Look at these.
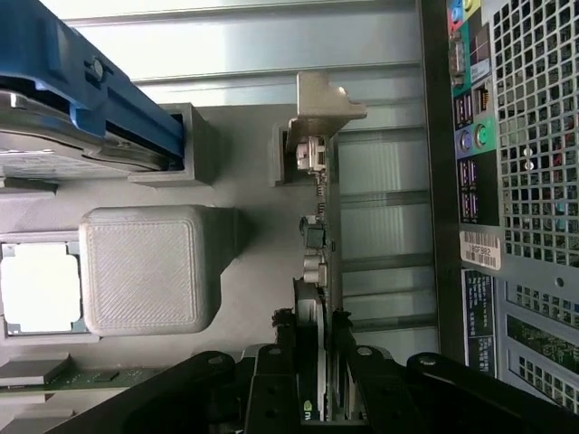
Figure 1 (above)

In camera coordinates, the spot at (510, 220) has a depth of 16 cm.
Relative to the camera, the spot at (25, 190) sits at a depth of 19 cm.
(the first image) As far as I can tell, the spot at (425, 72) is 20 cm from the camera.
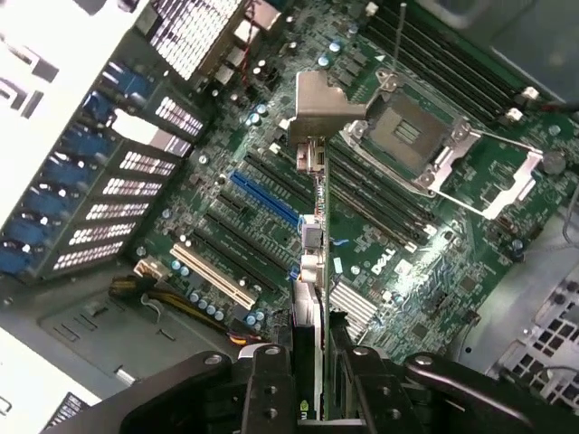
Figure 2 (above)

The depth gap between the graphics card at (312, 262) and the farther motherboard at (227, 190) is 16 cm.
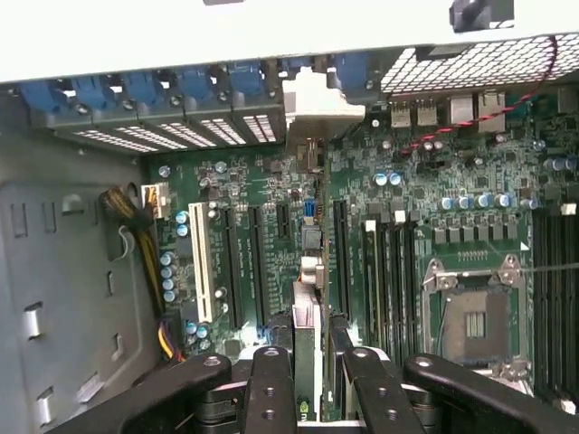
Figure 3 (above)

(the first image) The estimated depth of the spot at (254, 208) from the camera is 22 cm.
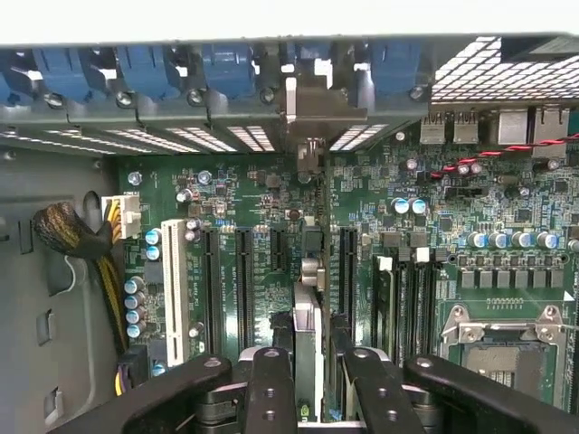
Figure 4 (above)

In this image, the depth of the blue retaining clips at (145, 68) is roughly 8 cm.
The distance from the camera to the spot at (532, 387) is 22 cm.
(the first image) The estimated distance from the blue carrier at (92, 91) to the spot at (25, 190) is 14 cm.
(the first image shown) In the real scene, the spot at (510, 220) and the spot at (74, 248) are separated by 23 cm, point to point.
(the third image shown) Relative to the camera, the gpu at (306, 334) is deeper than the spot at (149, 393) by 4 cm.
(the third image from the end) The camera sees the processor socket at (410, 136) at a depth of 30 cm.
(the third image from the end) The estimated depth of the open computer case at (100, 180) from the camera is 21 cm.
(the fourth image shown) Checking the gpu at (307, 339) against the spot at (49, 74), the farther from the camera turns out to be the gpu at (307, 339).
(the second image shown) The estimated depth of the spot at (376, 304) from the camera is 31 cm.
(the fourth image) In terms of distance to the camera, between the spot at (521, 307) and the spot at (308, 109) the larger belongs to the spot at (521, 307).
